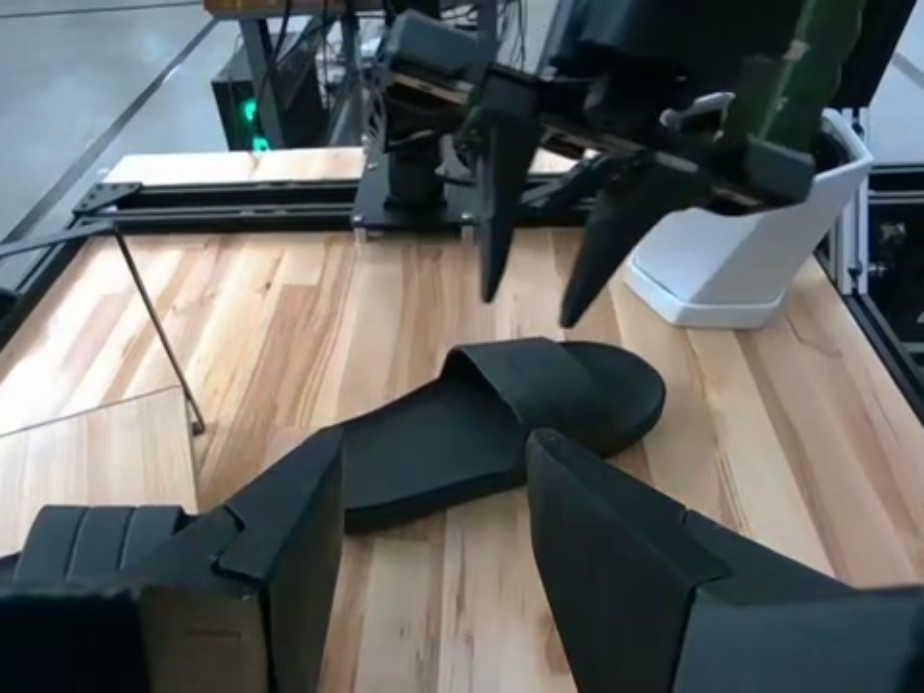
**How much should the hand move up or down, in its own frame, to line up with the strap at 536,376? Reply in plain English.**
It's 0.096 m down in the gripper's frame.

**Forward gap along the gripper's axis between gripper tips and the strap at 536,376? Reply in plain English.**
About 0.274 m along the axis.

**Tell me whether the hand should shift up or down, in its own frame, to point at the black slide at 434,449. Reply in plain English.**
Move the gripper down.

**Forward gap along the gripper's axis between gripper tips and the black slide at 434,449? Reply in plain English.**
About 0.265 m along the axis.

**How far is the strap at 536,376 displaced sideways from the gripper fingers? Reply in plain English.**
0.083 m to the right, roughly.

